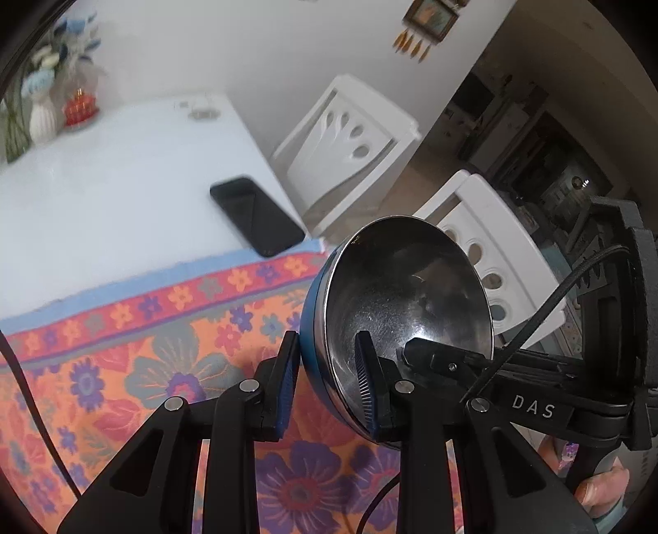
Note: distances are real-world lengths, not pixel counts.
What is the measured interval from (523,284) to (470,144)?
454.9 cm

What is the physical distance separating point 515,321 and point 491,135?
4.83m

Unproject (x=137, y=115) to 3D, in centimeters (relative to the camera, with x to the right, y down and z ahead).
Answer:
(-48.3, -40.7, 40.9)

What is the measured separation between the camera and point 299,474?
7.40 inches

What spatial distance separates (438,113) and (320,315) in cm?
147.3

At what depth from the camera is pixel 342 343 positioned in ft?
0.46

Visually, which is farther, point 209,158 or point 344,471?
point 209,158

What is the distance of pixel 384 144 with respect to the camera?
0.50 meters

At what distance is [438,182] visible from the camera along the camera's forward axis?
9.143 feet

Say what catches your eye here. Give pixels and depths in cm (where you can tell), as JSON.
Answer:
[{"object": "white table", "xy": [103, 185]}, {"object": "bowl", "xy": [411, 296], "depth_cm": 15.7}, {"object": "floral cloth", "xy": [123, 370], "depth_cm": 17.7}, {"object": "black phone", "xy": [257, 216], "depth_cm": 34.4}]

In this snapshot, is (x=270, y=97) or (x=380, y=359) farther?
(x=270, y=97)

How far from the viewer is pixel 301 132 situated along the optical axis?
68.7 centimetres

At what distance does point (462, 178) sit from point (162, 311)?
1.783ft

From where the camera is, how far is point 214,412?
6.2cm

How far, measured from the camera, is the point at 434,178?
9.257 ft

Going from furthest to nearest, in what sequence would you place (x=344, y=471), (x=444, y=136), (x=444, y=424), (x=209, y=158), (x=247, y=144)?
(x=444, y=136) > (x=247, y=144) > (x=209, y=158) > (x=344, y=471) > (x=444, y=424)

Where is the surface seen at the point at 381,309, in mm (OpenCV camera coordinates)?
(35, 22, 155)

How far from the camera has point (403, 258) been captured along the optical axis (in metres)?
0.15
